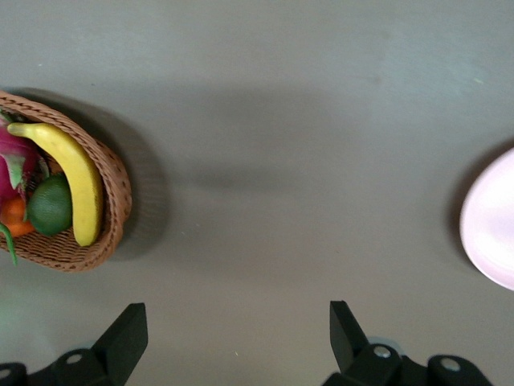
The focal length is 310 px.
**Question:** To keep the banana in the shot while discarding one half, right or left, which half goes?
**Answer:** right

**Question:** If you read the photo like a line of English text, does the banana come after or before the middle?
**Answer:** before

